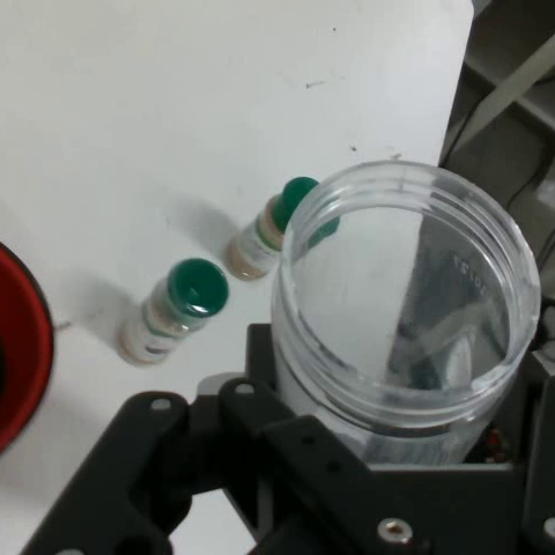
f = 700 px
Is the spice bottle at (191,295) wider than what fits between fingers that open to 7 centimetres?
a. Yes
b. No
b
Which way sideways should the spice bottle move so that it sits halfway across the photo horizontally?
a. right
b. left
a
